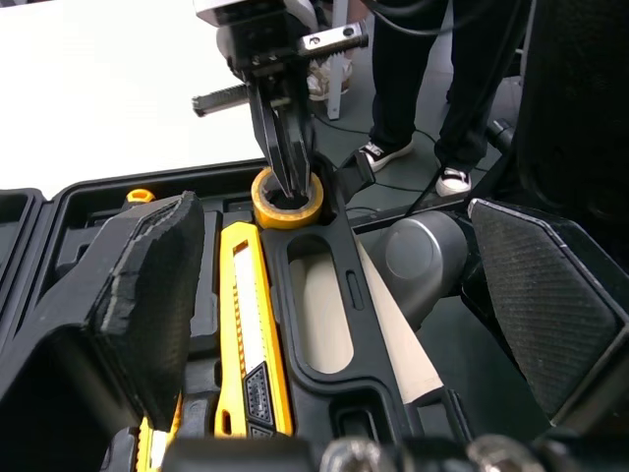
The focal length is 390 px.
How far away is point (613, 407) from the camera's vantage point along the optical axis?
2.38 inches

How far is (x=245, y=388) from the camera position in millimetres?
181

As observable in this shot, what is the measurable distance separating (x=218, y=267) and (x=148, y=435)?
0.316 ft

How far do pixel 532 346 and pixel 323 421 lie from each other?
0.384 ft

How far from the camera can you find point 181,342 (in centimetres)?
7.8

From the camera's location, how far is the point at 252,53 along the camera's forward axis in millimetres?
204

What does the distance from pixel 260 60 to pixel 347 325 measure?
0.149 metres

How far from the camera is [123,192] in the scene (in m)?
0.267

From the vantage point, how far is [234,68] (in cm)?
21.0

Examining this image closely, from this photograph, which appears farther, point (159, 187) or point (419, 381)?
point (159, 187)

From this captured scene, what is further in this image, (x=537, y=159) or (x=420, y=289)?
(x=420, y=289)

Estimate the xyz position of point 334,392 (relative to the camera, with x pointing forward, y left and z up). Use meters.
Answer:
(0.178, -0.009, -0.073)

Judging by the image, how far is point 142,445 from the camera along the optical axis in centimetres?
16.6

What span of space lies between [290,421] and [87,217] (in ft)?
0.655

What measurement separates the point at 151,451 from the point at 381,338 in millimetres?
115

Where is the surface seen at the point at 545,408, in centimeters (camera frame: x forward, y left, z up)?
(7.3, -4.4, -3.3)

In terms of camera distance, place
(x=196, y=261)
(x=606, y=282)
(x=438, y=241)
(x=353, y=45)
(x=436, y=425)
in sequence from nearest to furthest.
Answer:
(x=606, y=282) → (x=196, y=261) → (x=436, y=425) → (x=353, y=45) → (x=438, y=241)

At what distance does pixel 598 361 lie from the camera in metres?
0.060

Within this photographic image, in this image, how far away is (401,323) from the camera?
0.713 feet

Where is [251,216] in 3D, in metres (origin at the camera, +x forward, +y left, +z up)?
(0.262, 0.043, 0.012)

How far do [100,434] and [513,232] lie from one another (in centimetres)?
8.7

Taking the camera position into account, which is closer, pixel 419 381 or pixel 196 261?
pixel 196 261

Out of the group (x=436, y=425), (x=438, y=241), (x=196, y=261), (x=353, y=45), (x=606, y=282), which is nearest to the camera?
(x=606, y=282)
